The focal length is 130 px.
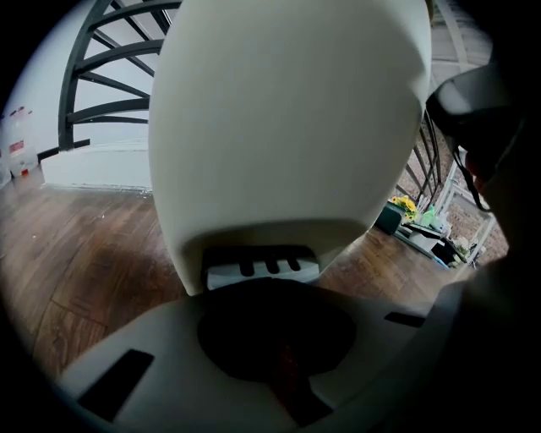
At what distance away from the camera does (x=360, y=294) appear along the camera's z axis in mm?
183

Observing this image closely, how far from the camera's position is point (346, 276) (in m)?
0.21

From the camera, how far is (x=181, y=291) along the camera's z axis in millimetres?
121
